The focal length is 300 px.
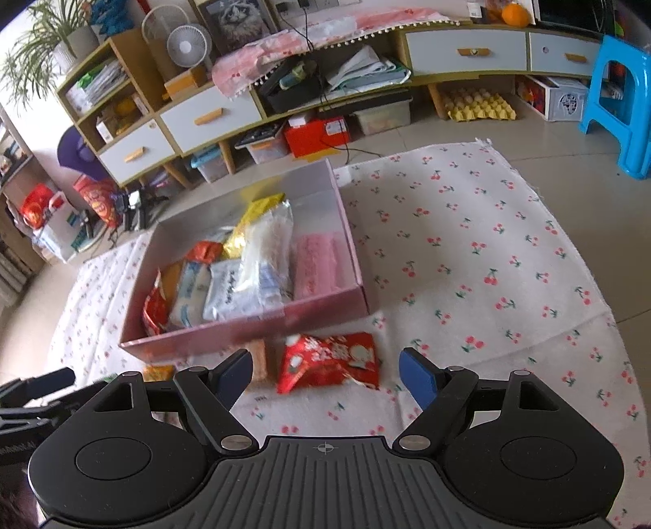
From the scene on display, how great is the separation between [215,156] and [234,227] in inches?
36.40

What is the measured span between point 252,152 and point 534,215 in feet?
3.582

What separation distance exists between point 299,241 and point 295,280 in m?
0.044

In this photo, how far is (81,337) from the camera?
1.190 ft

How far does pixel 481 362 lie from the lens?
0.655 ft

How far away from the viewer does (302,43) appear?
75.4cm

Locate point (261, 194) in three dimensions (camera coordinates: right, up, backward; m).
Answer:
(-0.083, 0.109, -0.368)

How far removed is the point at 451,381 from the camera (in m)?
0.084

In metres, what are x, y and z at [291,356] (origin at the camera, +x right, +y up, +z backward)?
(-0.027, -0.060, -0.233)

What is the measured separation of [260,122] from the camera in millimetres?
973

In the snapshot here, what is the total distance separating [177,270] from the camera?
0.335m

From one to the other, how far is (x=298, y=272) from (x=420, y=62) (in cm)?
94.1

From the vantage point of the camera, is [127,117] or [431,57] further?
[127,117]

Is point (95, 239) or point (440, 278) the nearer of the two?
point (440, 278)

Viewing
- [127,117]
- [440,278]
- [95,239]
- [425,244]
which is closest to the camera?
[440,278]

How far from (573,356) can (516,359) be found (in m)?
0.051

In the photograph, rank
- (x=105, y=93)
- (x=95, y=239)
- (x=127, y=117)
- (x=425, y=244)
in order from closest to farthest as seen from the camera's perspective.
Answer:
(x=425, y=244) < (x=105, y=93) < (x=127, y=117) < (x=95, y=239)

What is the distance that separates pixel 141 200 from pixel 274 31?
0.901 meters

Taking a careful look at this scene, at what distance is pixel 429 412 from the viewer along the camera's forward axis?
0.068m

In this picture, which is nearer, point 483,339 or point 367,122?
point 483,339

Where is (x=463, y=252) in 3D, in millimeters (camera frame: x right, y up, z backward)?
(127, 26, -261)

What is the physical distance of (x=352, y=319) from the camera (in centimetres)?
25.4

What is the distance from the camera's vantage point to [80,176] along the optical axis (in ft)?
3.756
